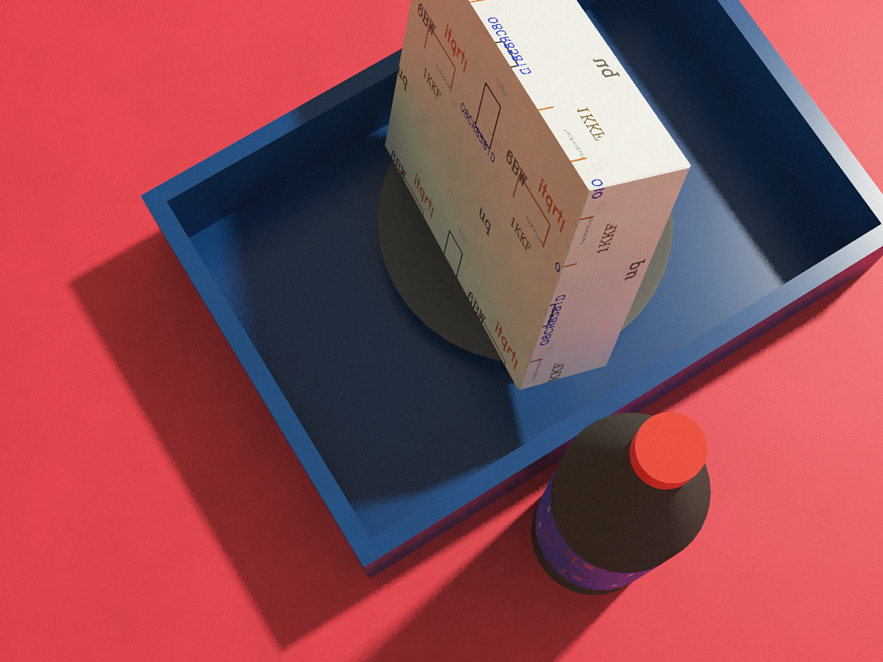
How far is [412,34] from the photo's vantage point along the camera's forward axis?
2.725 ft

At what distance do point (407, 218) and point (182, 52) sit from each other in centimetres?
19.6

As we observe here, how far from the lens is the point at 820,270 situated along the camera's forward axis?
849 millimetres

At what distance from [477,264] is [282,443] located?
0.583 feet

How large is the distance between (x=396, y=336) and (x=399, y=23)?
0.723 ft

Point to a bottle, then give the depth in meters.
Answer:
(622,501), 0.655 meters

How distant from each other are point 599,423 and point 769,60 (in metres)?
0.30

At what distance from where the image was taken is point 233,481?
89.1 centimetres

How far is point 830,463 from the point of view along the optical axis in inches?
35.27

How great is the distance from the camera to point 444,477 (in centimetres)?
88.9

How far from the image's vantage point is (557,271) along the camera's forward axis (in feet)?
2.40

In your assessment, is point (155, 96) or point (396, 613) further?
point (155, 96)

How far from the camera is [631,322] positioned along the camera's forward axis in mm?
915

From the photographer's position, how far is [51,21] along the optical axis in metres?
0.97

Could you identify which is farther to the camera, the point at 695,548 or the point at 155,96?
the point at 155,96

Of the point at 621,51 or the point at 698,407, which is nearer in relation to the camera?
the point at 698,407

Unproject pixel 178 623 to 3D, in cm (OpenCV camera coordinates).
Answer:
(-16.0, 17.7, 86.9)

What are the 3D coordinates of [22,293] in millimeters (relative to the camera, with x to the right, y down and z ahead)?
(-269, -24, 921)
